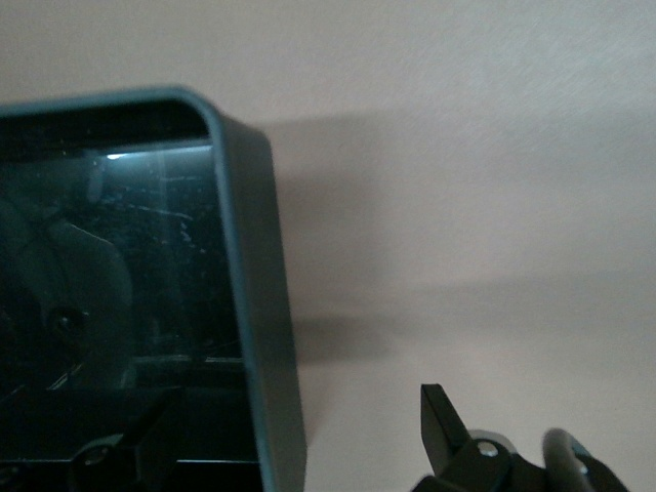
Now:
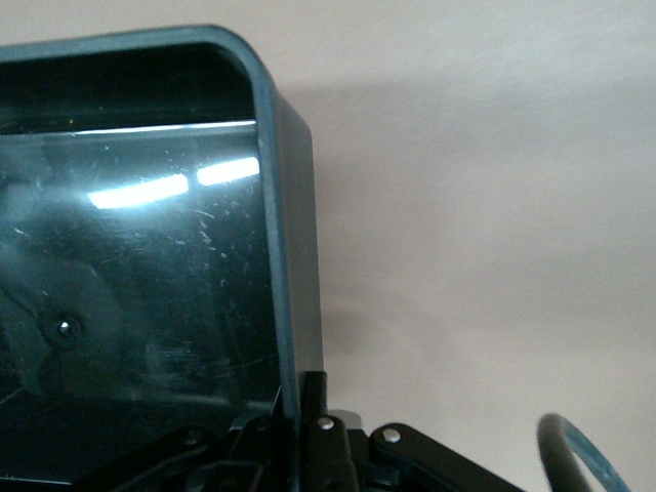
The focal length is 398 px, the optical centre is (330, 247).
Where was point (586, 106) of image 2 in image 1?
[608, 78]
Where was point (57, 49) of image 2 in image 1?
moved
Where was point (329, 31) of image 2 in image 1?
out of view
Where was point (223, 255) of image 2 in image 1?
moved
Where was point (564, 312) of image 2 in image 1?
[577, 289]
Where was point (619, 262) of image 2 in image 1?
[636, 240]
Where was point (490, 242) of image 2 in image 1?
[505, 214]
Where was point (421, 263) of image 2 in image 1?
[435, 234]
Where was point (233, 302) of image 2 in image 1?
moved
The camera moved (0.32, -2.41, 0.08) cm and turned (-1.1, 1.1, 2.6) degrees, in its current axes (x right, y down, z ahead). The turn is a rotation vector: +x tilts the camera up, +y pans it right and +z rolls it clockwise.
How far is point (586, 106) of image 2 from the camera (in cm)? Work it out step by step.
Match in image 1: (608, 78)
Lens distortion: small
With the camera's turn undone = (608, 78) rotated by (1.1, -1.1, -2.6) degrees = (591, 59)
Parallax in y = 59 - 106 = -47 px
Pixels from centre = 59 - 247 = -188 px
Depth = (focal length * move down - pixels from centre * move ahead) / parallax = (398 * (-2.41) - (-188) * 0.08) / (-47) = (-959.18 - (-15.04)) / (-47) = -944.14 / (-47) = 20.1 cm
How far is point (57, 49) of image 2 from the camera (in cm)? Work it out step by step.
Match in image 1: it moved, so can't triangulate
Depth by eye: about 9.4 cm
